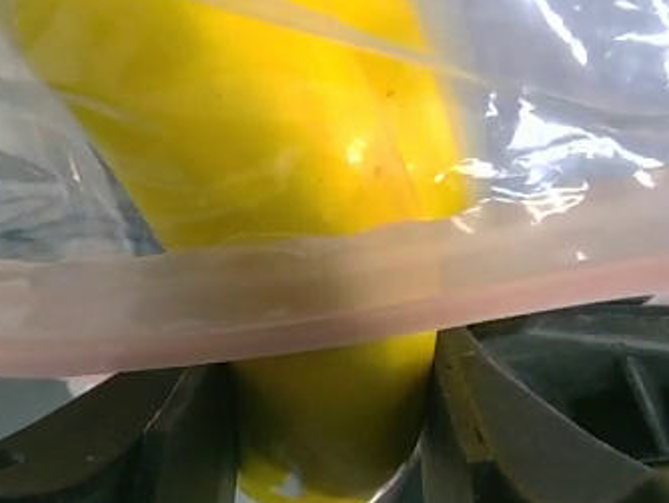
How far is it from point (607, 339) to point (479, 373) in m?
0.050

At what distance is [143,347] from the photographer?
0.111m

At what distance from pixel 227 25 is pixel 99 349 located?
49 millimetres

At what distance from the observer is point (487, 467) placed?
0.226 ft

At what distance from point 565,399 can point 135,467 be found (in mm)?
125

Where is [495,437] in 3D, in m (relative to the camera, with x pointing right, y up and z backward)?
(0.017, -0.019, -0.081)

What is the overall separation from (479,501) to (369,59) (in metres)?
0.065

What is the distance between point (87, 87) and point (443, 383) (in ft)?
0.198

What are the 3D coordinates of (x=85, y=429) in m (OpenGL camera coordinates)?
(-0.026, -0.018, -0.083)

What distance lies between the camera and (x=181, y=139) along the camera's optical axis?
10.1cm

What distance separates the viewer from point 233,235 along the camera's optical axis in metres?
0.107

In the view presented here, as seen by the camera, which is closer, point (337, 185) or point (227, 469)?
point (337, 185)

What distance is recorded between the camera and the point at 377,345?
0.373 feet

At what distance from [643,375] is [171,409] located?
114 millimetres

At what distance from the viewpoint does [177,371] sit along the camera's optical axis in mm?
104

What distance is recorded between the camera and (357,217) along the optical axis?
0.107 metres

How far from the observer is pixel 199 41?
9.6cm

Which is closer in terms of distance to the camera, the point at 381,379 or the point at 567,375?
the point at 381,379

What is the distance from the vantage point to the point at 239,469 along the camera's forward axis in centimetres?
13.9

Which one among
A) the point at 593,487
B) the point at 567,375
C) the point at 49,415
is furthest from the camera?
the point at 567,375

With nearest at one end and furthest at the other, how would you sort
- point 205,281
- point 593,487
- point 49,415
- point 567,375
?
point 593,487 → point 49,415 → point 205,281 → point 567,375

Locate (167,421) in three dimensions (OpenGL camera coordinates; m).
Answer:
(-0.019, -0.019, -0.089)

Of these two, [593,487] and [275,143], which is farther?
[275,143]
